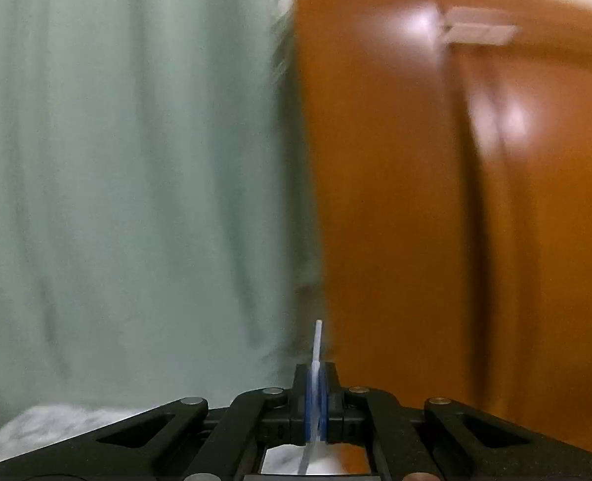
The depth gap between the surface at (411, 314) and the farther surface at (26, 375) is 9.7 inches.
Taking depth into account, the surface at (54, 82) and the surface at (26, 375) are 21.1 inches apart.
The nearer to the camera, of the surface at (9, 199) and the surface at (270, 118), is the surface at (270, 118).
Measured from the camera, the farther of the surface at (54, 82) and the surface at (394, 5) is the surface at (54, 82).
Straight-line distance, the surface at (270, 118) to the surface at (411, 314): 10.8 inches.
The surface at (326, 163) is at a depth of 12.4 inches.
